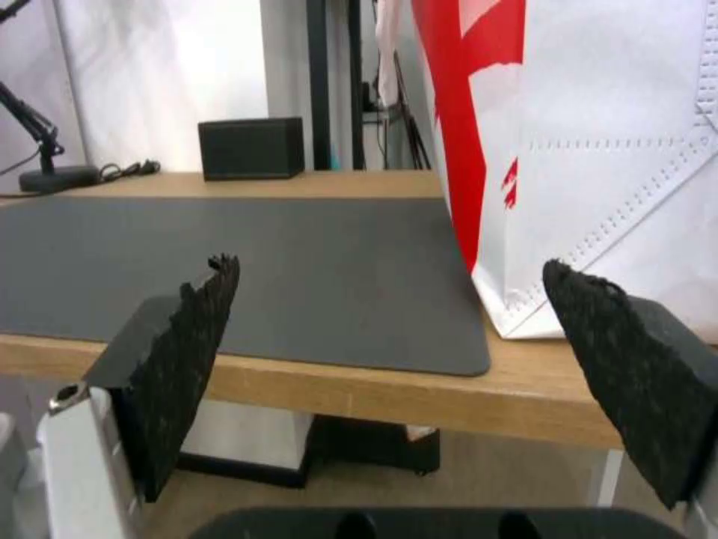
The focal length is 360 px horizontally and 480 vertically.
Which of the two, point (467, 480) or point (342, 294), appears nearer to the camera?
point (342, 294)

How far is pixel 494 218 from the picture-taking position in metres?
0.226

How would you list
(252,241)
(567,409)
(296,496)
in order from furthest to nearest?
(296,496), (252,241), (567,409)

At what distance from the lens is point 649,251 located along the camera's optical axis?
205 millimetres

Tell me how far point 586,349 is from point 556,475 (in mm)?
1357

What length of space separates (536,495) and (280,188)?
107.6 cm

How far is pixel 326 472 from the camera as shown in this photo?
1.251 meters

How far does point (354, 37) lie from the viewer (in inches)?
55.04

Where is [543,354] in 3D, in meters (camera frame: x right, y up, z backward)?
(0.109, -0.038, -0.216)

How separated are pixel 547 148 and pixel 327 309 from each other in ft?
0.552

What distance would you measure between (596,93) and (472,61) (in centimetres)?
6.8

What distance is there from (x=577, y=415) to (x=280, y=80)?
93.0 cm

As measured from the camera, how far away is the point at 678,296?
0.206 metres

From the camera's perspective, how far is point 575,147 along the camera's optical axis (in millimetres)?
205

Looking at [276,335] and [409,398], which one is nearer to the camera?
[409,398]

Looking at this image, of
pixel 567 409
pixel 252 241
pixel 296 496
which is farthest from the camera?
pixel 296 496

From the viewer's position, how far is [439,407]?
20.1 cm

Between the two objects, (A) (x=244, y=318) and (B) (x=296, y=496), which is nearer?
(A) (x=244, y=318)

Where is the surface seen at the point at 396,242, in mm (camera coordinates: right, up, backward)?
(39, 22, -403)

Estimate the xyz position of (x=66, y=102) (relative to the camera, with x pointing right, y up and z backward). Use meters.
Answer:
(-0.761, 0.323, -0.937)

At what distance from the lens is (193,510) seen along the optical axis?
114.4 cm

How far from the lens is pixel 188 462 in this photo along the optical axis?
4.126 feet
